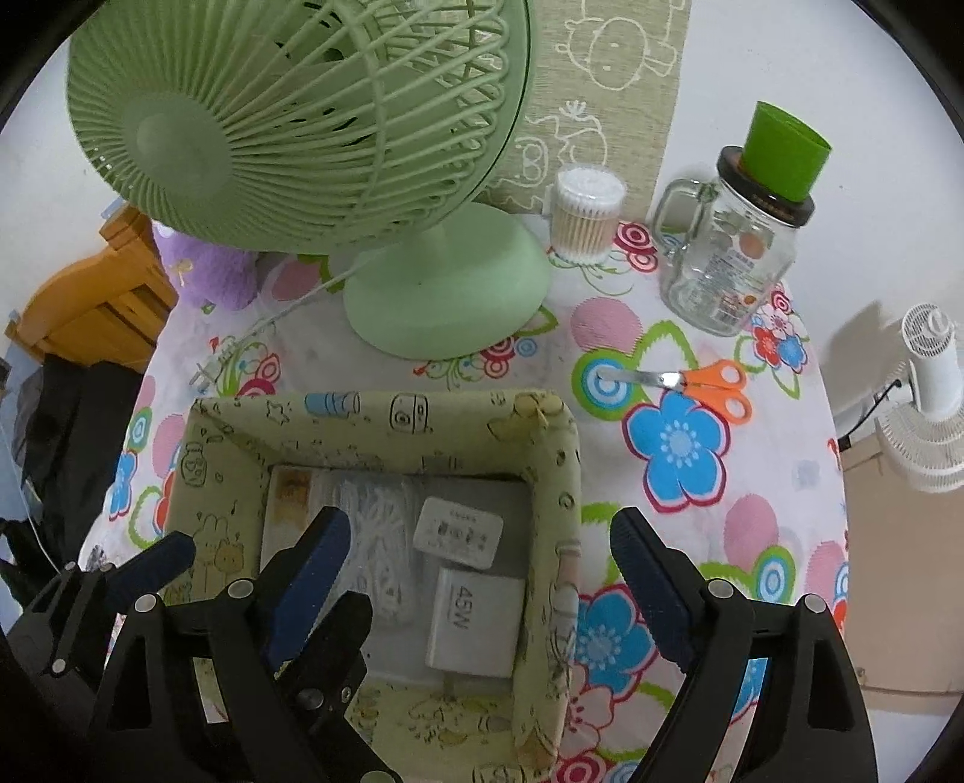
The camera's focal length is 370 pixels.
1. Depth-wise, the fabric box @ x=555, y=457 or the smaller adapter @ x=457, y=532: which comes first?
the fabric box
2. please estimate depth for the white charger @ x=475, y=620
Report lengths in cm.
16.7 centimetres
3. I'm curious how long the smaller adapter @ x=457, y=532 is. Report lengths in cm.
4.0 centimetres
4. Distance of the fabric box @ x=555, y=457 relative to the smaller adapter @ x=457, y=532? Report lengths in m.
0.063 metres
